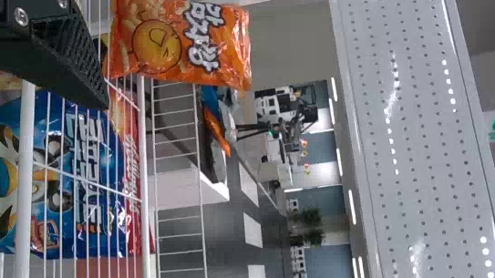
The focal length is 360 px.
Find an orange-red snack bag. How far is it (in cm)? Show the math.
Location: (166, 36)
Endpoints: (111, 32), (249, 45)
Size in the image = sqrt((249 - 111)^2 + (45 - 32)^2) = 139 px
Physical size: about 21.9 cm
Depth = focal length * physical size / size in the image = 360 * 21.9 / 139 = 56.7 cm
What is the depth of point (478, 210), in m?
0.490
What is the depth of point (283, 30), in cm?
200.8
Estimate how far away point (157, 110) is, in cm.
118.4
